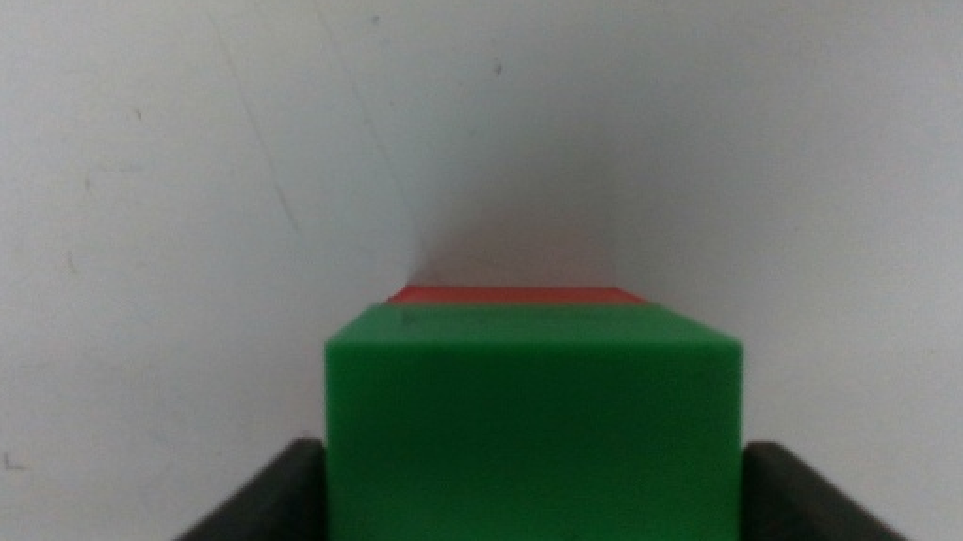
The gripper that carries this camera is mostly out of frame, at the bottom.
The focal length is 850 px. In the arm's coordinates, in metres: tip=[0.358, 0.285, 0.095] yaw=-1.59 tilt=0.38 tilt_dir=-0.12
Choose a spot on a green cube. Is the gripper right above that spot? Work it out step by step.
Green cube: pixel (536, 457)
Going straight down, the gripper lands at: (522, 520)
Gap right in the picture ≈ 0.001 m
Gap up in the picture ≈ 0.011 m
Picture right, in the arm's axes = (cos(yaw), sin(yaw)) = (cos(-1.59), sin(-1.59)) = (-0.019, -1.000)
Picture up, in the arm's axes = (-sin(yaw), cos(yaw)) = (1.000, -0.019)
Move = gap right × picture right + gap up × picture up = 0.001 × (-0.019, -1.000) + 0.011 × (1.000, -0.019) = (0.011, -0.001) m
Target = tip + move = (0.358, 0.285) + (0.011, -0.001) = (0.369, 0.284) m
Distance to move = √(0.011² + (-0.001)²) = 0.011 m
Lined up (within 0.02 m)? 0.011 < 0.02, so yes
